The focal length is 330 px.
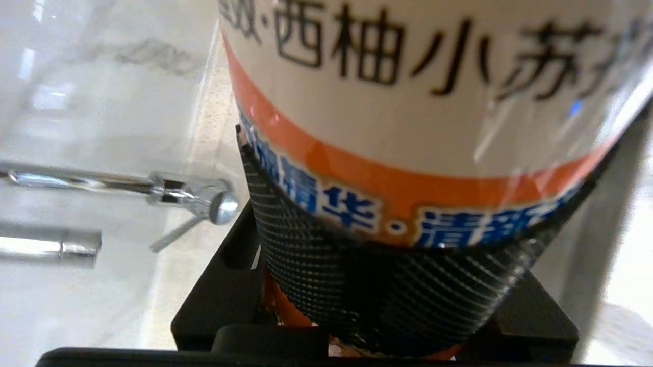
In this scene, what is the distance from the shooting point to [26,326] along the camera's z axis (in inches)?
15.64

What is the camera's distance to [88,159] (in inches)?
15.61

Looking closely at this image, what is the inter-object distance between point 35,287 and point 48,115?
208 millimetres

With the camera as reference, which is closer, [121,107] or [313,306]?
[313,306]

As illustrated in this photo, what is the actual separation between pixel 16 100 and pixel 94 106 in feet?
0.224

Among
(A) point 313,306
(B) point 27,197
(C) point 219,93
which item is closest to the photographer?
(A) point 313,306

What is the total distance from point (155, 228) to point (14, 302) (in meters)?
0.170

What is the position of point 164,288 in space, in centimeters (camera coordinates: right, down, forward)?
(-26.1, 16.1, 52.3)

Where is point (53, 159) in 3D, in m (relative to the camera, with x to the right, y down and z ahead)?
(-0.311, -0.031, 0.371)

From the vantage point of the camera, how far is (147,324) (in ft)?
1.699

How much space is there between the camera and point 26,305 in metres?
0.392

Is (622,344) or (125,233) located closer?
(622,344)

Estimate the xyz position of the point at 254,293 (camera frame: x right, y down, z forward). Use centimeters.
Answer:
(-1.8, 2.6, 8.1)

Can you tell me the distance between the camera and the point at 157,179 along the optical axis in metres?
0.383

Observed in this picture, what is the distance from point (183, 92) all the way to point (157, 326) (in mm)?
370

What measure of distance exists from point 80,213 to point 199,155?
0.167 metres

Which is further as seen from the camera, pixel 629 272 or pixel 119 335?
pixel 119 335

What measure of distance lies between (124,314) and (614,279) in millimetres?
587

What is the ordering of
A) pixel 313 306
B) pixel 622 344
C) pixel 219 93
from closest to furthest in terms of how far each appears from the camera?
pixel 313 306 → pixel 622 344 → pixel 219 93

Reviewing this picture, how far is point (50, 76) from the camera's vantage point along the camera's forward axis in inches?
14.00

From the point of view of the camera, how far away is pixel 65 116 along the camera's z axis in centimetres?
37.3

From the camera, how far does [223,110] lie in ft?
1.680

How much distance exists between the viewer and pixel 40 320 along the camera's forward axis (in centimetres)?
40.6
